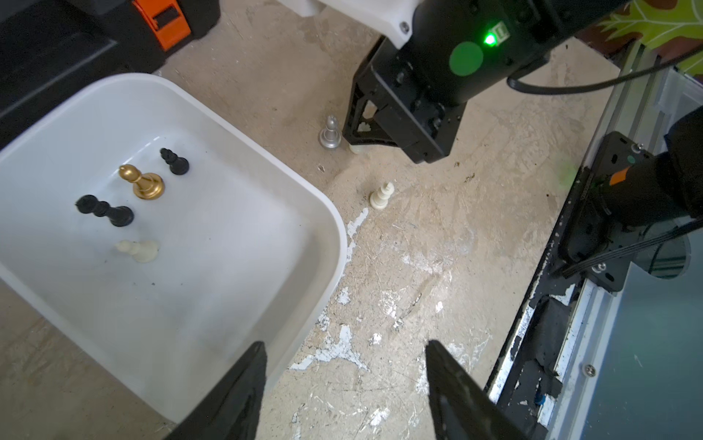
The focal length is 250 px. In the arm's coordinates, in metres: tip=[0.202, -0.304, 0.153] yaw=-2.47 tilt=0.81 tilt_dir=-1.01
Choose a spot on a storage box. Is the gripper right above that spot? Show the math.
Storage box: at (266, 171)
Spot straight below the gripper: (331, 327)
Error right in the image ≈ -0.062 m
Error up in the image ≈ 0.122 m
Image right, in the arm's axes = (cos(yaw), sin(yaw)) = (cos(-2.47), sin(-2.47)) = (-0.783, -0.622)
Image up, in the arm's axes = (-sin(yaw), cos(yaw)) = (0.622, -0.783)
Move = error right × image right + error up × image up = -0.062 × (-0.783, -0.622) + 0.122 × (0.622, -0.783) = (0.124, -0.057) m
New position = tip + move = (0.202, -0.304) + (0.124, -0.057) = (0.326, -0.361) m
Length of the move = √(0.124² + (-0.057)²) = 0.136 m
Lined up (within 0.02 m)? 0.136 ≥ 0.02, so no
